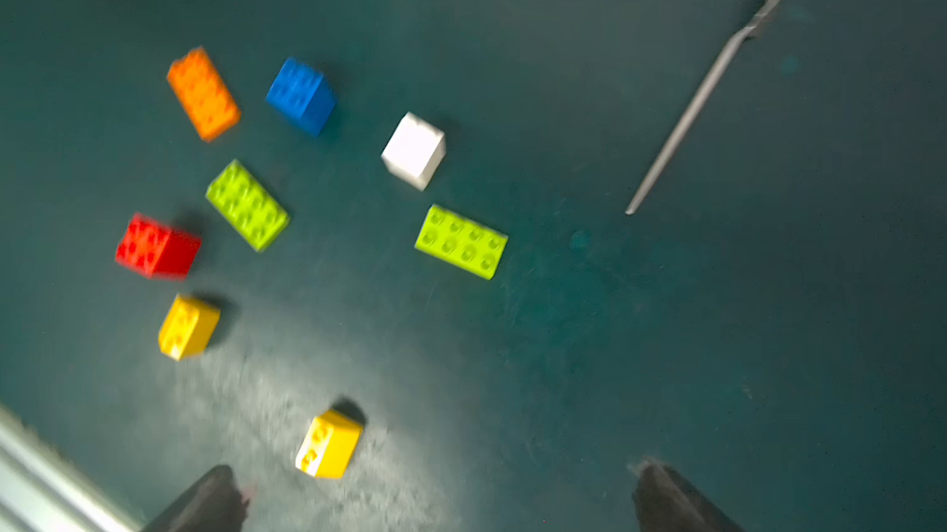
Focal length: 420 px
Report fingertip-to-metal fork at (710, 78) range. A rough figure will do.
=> 38 centimeters.
